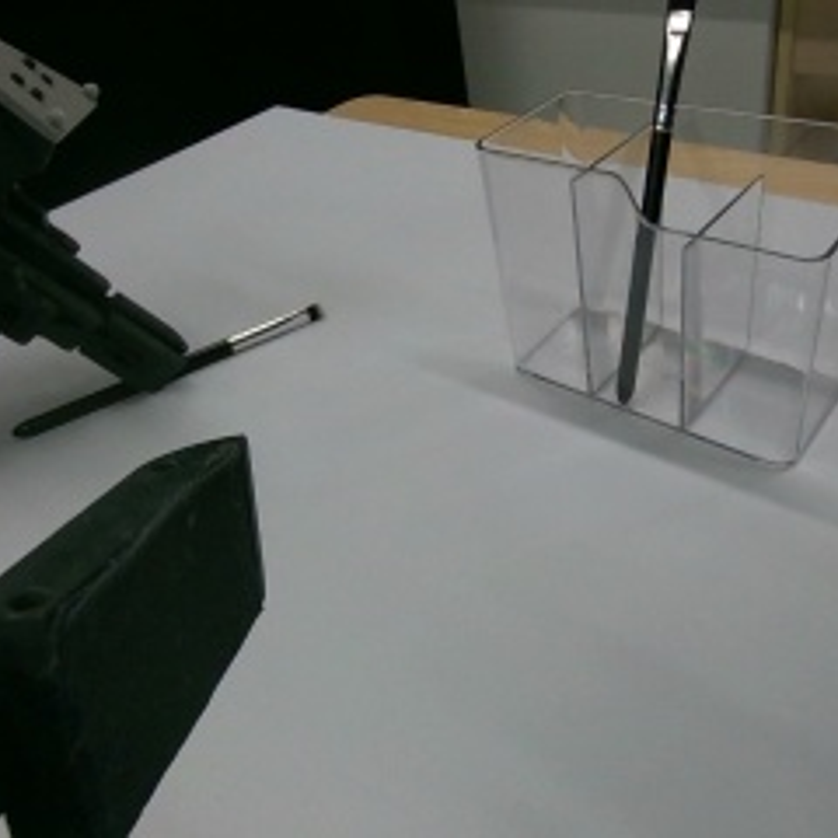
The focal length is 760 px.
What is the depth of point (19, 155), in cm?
27.4
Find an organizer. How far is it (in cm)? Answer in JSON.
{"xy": [773, 263], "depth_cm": 22.0}
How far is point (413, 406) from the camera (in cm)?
32.4
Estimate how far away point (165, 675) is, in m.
0.071
